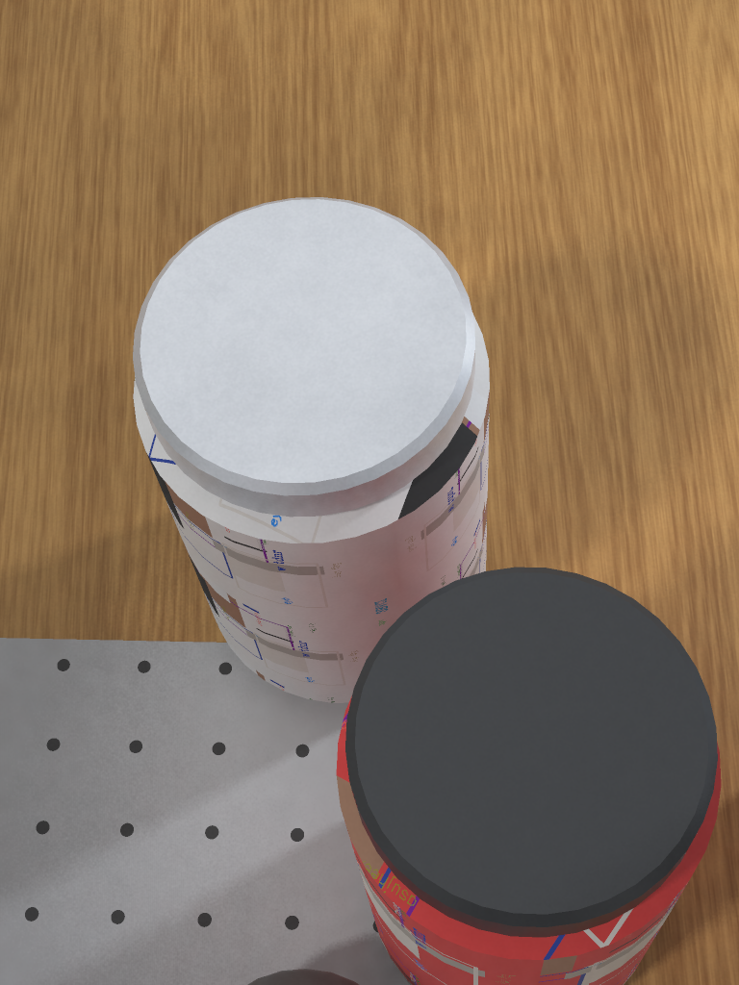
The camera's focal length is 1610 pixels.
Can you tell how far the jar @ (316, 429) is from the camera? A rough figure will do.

Roughly 345 mm.

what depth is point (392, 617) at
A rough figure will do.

Somewhere near 407 mm.

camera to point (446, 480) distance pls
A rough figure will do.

The depth is 360 mm.

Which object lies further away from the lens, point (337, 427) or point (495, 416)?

Point (495, 416) is further.

